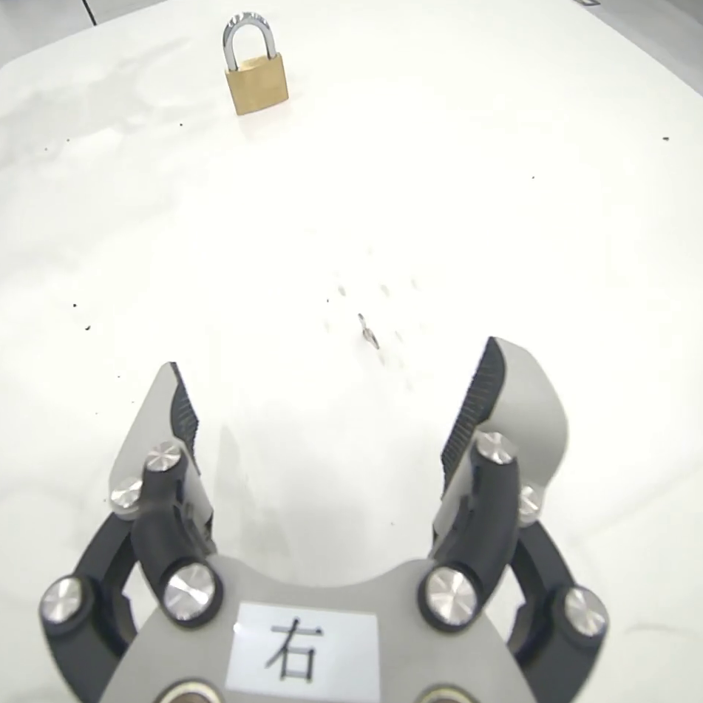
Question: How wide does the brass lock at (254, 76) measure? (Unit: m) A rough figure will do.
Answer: The brass lock at (254, 76): about 0.04 metres.

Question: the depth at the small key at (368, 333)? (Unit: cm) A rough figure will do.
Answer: Close to 19 centimetres.

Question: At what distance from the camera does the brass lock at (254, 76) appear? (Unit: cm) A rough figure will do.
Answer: The depth is 26 centimetres.

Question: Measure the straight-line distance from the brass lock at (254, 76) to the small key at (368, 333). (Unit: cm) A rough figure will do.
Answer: ~22 centimetres

